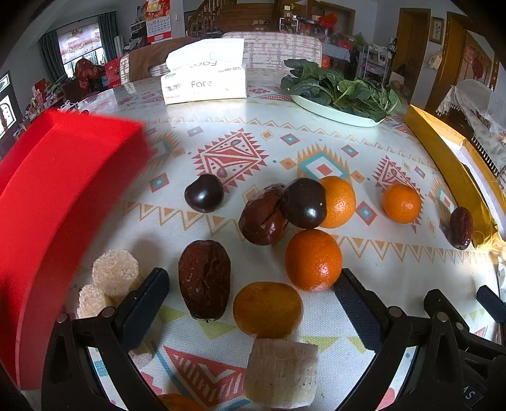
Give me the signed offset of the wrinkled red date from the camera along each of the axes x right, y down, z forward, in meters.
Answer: (-0.023, 0.035, 0.087)
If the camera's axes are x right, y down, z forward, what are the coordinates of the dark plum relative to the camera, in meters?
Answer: (0.027, -0.005, 0.096)
